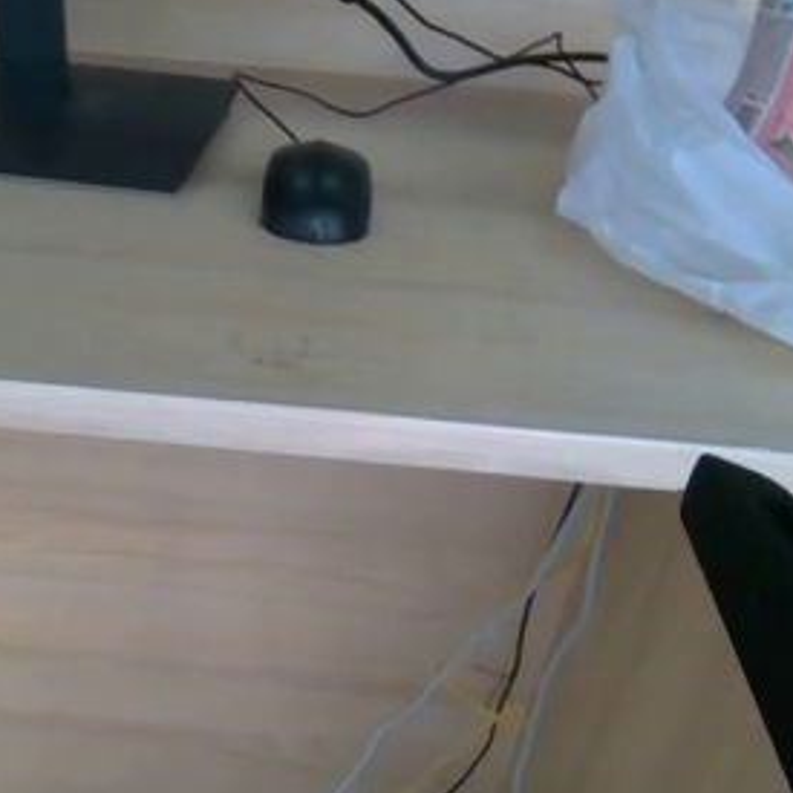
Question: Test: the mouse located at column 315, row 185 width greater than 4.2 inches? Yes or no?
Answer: no

